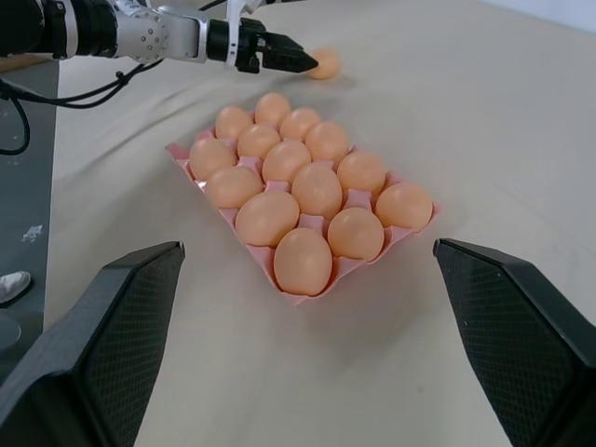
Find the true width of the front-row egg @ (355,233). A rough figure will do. about 0.04 m
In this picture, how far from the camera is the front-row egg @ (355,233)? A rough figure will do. about 0.25 m
